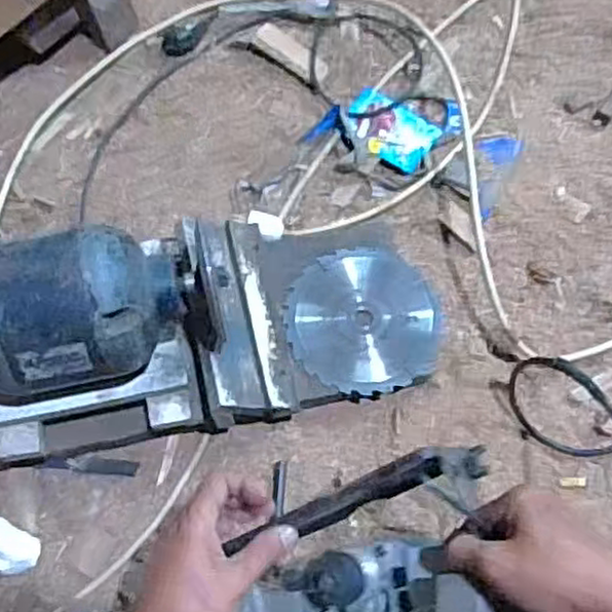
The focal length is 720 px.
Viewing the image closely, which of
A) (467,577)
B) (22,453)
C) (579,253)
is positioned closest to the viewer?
(467,577)

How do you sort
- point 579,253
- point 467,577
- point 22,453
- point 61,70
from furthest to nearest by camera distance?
point 61,70 > point 579,253 > point 22,453 > point 467,577

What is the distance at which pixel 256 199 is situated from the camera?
89.6 centimetres

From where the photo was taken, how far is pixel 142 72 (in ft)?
3.181

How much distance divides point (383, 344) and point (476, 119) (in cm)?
34.4

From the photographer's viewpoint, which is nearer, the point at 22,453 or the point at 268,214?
the point at 22,453

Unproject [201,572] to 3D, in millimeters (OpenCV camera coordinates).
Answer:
(-69, 178, 463)

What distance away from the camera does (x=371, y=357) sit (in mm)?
791

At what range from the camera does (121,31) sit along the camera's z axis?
967mm

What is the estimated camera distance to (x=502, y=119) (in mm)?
954

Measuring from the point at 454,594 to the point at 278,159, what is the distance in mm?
596

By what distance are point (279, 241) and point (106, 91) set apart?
0.326 metres

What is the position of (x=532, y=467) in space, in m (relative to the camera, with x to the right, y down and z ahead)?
(0.242, 0.174, 0.772)

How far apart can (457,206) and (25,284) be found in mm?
517

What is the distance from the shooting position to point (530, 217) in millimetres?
890

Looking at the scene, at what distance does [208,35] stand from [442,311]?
49.8 centimetres

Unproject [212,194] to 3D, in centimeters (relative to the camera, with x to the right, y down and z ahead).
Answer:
(-11.7, -13.6, 89.8)

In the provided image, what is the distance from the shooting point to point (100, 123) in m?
0.935

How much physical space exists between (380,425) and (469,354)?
0.430 ft

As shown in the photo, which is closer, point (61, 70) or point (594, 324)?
point (594, 324)

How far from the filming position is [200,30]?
1.003 meters

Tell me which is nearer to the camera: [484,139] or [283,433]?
[283,433]

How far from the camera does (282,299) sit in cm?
80.2
